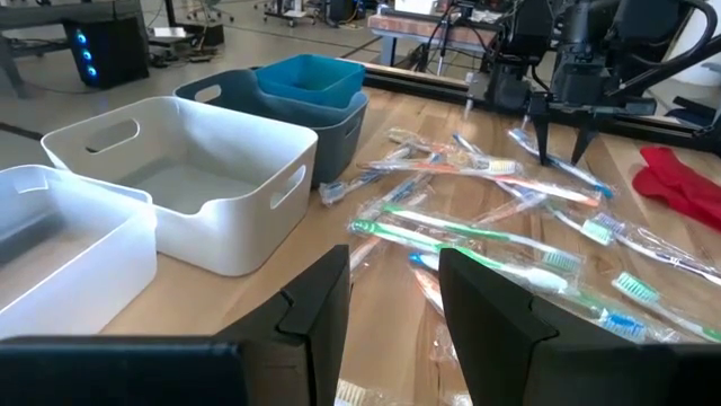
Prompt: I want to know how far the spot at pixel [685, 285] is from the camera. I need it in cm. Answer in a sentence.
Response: The distance from the camera to the spot at pixel [685, 285] is 33.2 cm.

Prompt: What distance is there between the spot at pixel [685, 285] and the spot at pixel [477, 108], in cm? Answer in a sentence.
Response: From the spot at pixel [685, 285] to the spot at pixel [477, 108] it is 46.6 cm.

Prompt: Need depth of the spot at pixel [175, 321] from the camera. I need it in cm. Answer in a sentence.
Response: From the lens, the spot at pixel [175, 321] is about 25.8 cm away.

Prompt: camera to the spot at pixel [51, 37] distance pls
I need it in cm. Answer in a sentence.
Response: The range from the camera to the spot at pixel [51, 37] is 341.0 cm.

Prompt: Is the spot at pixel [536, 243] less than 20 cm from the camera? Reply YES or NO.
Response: NO

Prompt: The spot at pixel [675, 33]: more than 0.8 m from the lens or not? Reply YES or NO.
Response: NO

